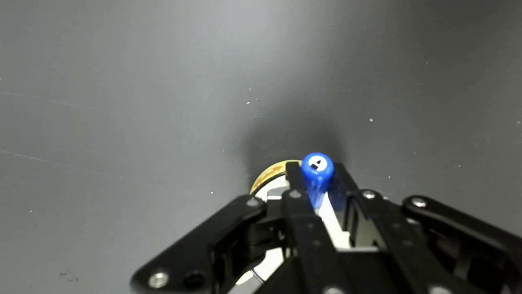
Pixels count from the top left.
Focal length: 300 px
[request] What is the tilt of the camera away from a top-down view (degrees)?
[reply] 5
